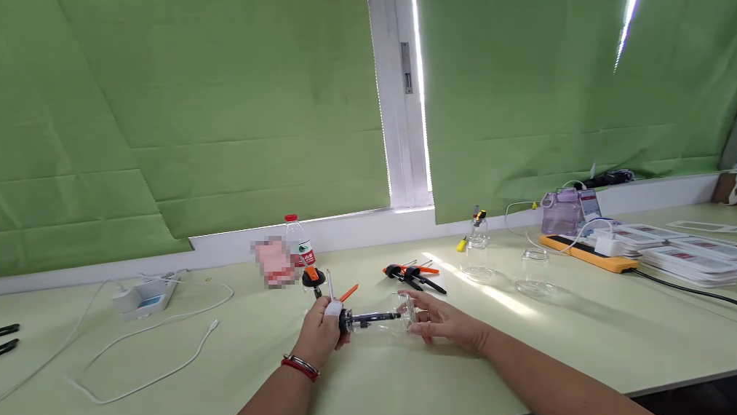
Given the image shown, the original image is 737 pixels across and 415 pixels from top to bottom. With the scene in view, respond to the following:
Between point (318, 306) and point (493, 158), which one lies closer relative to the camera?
point (318, 306)

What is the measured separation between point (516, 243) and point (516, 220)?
17.9 centimetres

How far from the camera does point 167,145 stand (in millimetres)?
643

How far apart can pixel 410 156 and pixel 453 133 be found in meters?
0.167

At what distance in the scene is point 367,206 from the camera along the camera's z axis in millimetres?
827

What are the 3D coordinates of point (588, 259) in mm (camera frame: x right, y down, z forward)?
(552, 172, 570)

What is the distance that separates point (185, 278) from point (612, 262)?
3.805ft

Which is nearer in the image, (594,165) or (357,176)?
(357,176)

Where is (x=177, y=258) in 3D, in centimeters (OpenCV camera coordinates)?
(-63.3, 22.3, 77.8)

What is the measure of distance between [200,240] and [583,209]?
135.9cm

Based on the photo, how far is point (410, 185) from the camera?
0.861 m

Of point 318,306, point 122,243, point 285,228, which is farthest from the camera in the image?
point 122,243

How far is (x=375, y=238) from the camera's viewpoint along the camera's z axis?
0.815m

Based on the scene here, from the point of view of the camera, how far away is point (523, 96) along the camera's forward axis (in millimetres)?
725

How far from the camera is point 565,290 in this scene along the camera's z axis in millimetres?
471

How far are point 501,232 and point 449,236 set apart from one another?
18.1 cm

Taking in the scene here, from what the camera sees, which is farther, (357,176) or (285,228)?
(357,176)

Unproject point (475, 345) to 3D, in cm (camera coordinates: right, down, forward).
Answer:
(14.6, 25.2, 31.3)

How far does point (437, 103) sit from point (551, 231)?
67.4 cm

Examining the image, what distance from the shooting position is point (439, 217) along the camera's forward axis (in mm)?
823

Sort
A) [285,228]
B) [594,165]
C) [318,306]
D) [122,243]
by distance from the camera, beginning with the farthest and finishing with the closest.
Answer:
1. [594,165]
2. [122,243]
3. [285,228]
4. [318,306]

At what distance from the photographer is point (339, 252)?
822mm

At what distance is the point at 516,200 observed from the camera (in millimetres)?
859
